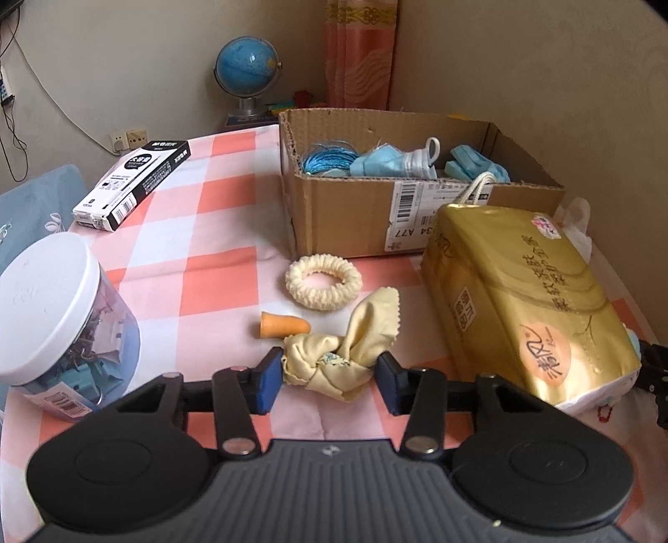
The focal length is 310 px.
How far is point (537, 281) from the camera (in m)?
0.14
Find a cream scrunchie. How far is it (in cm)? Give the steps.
Position in the image: (339, 295)
Opposite edges: (286, 282), (362, 282)
Apparent span = 362 − 286 = 76 px
Physical span ≈ 4.8 cm
Distance = focal length × physical span ÷ apparent span = 310 × 4.8 ÷ 76 = 19.6 cm
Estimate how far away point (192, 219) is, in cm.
25.7
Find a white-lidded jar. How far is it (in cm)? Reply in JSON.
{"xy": [68, 331], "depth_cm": 10.5}
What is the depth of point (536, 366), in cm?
10.5
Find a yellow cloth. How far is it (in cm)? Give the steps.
Position in the image: (335, 366)
Opposite edges: (290, 384), (398, 327)
Apparent span = √((398 − 290)² + (384 − 327)²) = 122 px
Physical span ≈ 5.8 cm
Distance = focal length × physical span ÷ apparent span = 310 × 5.8 ÷ 122 = 14.7 cm
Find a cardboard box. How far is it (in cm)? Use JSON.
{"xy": [142, 168], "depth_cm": 28.4}
